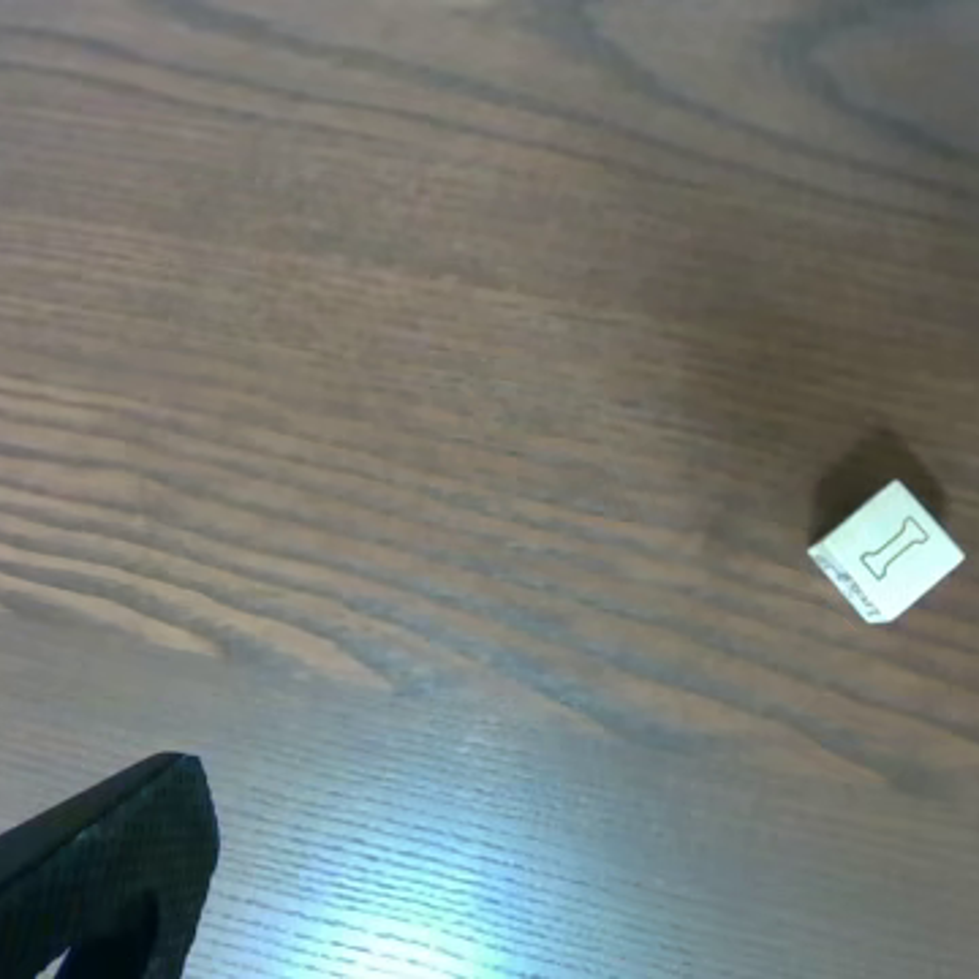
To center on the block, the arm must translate right.
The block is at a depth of 0.26 m.
